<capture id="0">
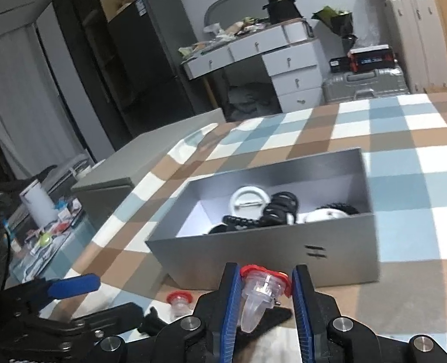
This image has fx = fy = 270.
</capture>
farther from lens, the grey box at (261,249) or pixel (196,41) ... pixel (196,41)
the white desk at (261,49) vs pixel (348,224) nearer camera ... pixel (348,224)
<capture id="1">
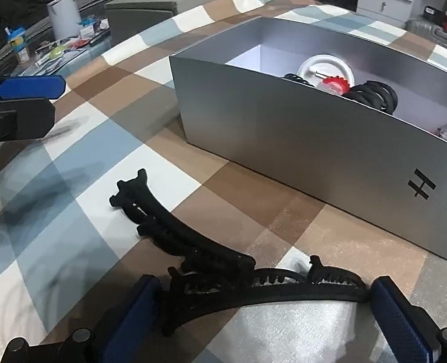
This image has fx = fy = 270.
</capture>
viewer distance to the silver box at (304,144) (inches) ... 4.7
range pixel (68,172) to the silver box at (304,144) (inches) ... 6.7
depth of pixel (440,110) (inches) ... 5.3
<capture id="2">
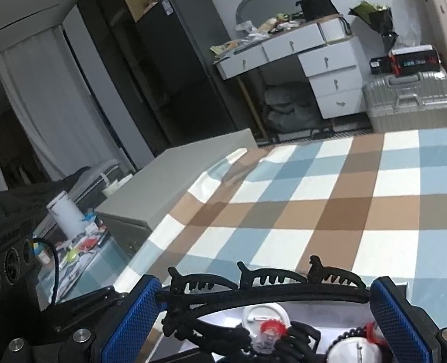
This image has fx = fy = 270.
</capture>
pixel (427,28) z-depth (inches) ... 47.6
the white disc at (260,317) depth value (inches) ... 7.9
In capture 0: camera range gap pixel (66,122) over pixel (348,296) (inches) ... 109.4
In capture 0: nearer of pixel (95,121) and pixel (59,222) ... pixel (59,222)
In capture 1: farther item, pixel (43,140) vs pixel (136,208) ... pixel (43,140)
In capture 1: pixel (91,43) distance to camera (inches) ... 28.4
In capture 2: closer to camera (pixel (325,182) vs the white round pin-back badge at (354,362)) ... white round pin-back badge at (354,362)
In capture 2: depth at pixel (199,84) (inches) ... 78.6
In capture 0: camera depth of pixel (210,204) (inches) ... 11.7
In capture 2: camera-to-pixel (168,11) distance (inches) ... 67.8
